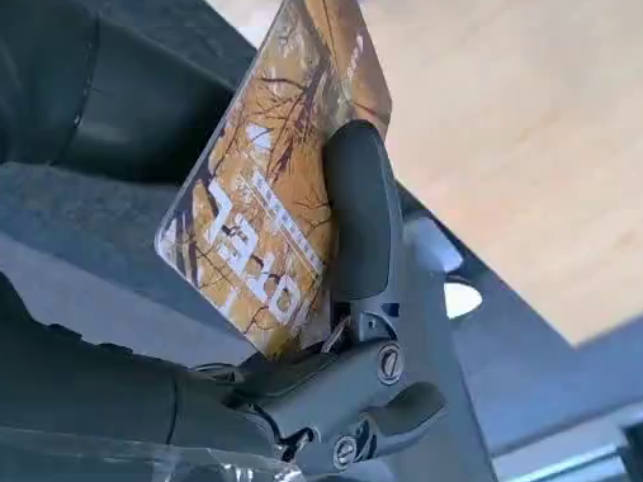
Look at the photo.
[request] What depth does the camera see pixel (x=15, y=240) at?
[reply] Depth: 1376 mm.
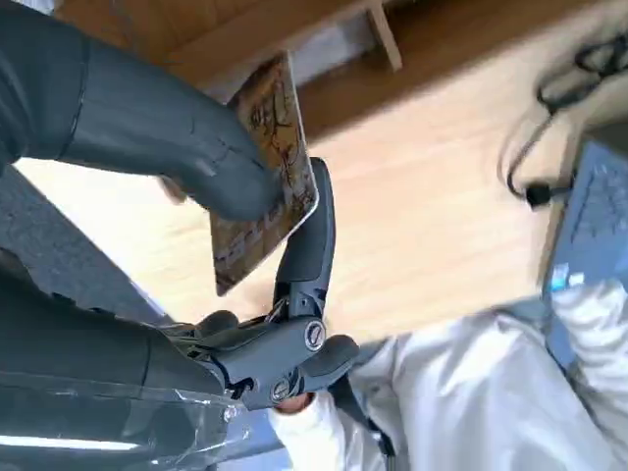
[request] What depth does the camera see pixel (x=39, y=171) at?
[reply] Depth: 315 mm.
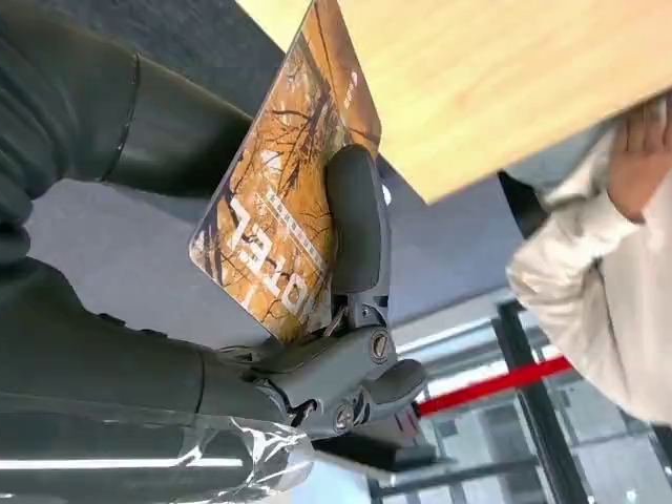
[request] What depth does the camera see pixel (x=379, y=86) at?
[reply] Depth: 398 mm.
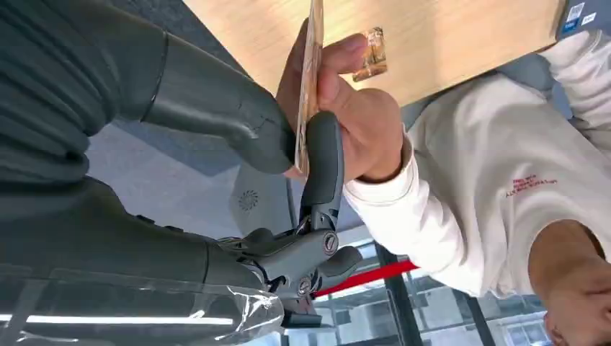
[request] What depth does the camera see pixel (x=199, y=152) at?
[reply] Depth: 1863 mm.
